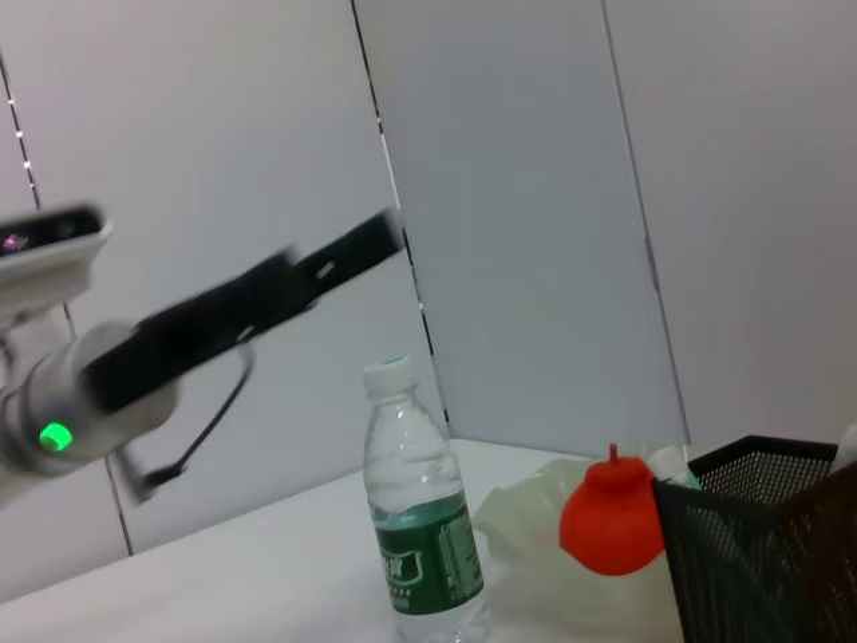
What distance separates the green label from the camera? around 19.2 inches
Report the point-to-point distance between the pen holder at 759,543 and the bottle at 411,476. around 8.3 inches
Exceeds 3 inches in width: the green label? no
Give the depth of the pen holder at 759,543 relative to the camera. around 13.4 inches
